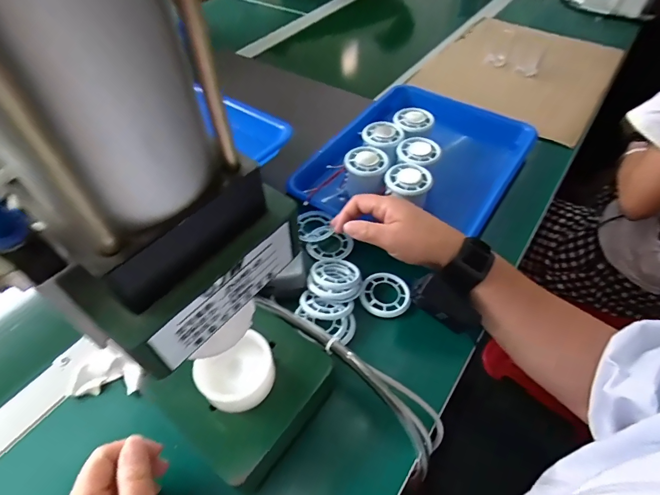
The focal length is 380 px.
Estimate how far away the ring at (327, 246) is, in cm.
46.4
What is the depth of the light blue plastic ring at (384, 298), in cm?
42.3
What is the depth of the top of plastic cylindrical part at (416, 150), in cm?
50.1
